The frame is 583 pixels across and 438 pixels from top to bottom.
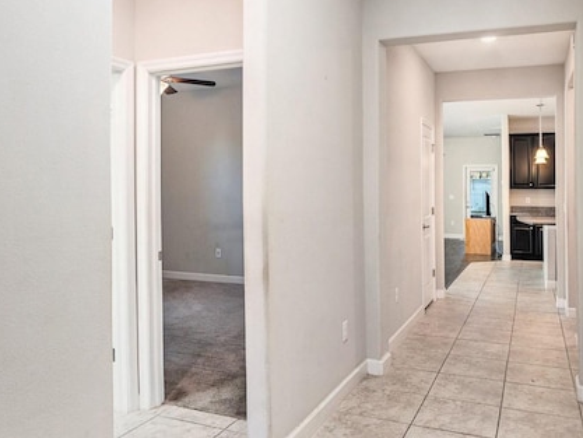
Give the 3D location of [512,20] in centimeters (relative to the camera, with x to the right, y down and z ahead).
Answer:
(140, -126, 300)

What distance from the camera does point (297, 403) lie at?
8.54 ft

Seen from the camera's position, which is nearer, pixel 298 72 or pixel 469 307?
pixel 298 72

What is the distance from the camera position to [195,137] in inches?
305

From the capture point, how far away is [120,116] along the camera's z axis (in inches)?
119

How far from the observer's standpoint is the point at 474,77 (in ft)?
18.8

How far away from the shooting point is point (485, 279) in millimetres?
7154

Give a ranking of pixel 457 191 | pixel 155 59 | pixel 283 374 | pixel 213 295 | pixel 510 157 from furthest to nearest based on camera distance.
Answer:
pixel 457 191 > pixel 510 157 > pixel 213 295 > pixel 155 59 > pixel 283 374

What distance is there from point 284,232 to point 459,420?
149 cm

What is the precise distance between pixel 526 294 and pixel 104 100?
5865 millimetres

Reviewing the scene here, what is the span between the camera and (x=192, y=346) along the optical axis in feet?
14.6

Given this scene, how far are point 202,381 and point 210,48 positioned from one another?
222cm

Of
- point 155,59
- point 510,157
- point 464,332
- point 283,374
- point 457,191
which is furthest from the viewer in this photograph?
point 457,191

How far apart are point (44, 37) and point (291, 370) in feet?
6.06

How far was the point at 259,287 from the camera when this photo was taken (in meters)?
2.34

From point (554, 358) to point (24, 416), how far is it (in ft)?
12.0

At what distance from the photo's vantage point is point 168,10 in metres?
3.04

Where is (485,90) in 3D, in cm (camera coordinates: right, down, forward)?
(230, -152, 566)

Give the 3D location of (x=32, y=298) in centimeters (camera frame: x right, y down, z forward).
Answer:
(-61, 19, 127)

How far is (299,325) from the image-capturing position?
2.62m

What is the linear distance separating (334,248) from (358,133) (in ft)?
2.88

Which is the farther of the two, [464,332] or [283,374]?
[464,332]

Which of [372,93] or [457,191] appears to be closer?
[372,93]
